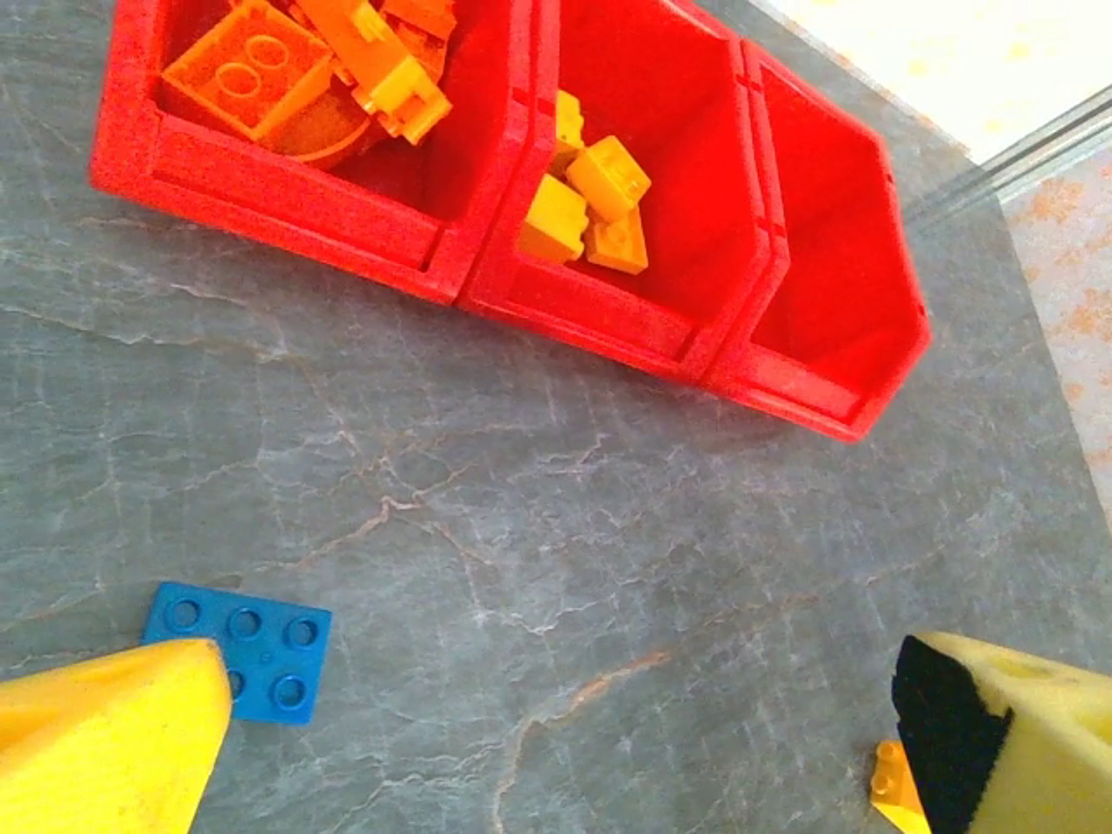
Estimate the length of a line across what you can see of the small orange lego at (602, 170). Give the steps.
True size ≈ 3.1 cm
Edge pixels: (586, 151), (633, 207)
Size in pixels = √((633 - 586)² + (207 - 151)²) = 73 px
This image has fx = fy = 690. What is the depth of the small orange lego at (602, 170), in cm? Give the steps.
Depth = focal length × true size / size in pixels = 690 × 3.1 / 73 = 29.3 cm
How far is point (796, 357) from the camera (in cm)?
41.0
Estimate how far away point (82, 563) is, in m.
0.19
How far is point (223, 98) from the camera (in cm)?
21.6
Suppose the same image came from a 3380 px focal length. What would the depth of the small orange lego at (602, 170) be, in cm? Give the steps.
Depth = focal length × true size / size in pixels = 3380 × 3.1 / 73 = 143.5 cm
